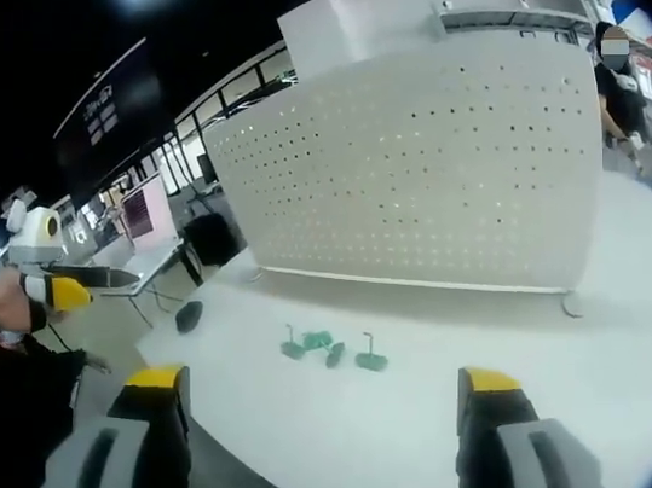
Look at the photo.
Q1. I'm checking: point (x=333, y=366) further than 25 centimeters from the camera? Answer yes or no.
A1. Yes

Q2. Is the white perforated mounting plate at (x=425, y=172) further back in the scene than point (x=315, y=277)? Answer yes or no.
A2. No

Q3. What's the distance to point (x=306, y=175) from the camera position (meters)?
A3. 0.425

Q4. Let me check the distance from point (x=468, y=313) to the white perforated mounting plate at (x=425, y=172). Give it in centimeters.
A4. 22.0

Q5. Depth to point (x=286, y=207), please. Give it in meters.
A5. 0.489

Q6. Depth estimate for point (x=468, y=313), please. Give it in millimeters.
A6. 337

